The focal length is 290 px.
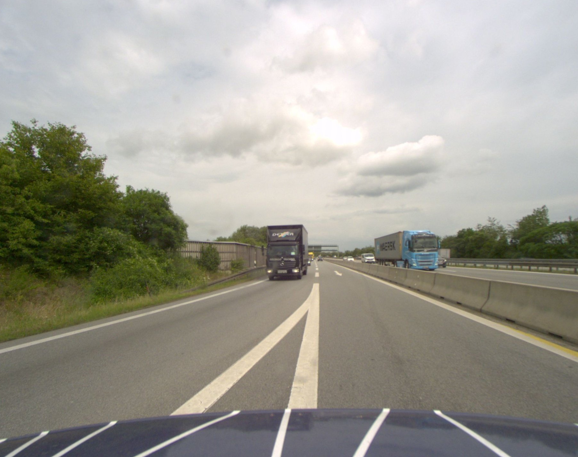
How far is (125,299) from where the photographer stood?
12.8 meters

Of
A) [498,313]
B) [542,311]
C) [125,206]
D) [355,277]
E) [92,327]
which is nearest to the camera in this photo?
[542,311]

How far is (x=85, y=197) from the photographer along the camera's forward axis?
43.5 ft

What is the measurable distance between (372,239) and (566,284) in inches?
1183

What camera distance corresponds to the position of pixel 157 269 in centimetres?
1521

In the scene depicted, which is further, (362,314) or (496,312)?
(362,314)

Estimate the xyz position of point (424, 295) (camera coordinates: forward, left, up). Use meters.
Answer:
(11.03, -5.22, -2.63)

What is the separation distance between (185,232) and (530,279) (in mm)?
21187

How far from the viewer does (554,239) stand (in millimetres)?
52853

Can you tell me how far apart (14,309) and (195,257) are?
13.4 metres

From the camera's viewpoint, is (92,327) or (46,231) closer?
(92,327)

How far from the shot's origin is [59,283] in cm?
1205

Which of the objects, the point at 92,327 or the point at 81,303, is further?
the point at 81,303

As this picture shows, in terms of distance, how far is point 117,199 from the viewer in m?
16.8

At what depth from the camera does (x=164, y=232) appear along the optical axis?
56.5ft

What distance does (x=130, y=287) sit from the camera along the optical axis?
43.5 feet

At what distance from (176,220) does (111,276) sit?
5.14 metres

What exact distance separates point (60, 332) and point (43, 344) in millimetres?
1034

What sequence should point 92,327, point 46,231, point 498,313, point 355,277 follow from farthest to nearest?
point 355,277, point 46,231, point 92,327, point 498,313

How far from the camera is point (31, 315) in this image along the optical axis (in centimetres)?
961

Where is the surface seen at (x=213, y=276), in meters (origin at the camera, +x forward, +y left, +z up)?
(22.10, 5.84, -3.77)

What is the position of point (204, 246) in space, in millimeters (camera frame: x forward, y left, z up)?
(23680, 6945, -1556)

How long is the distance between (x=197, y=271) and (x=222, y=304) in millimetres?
10405
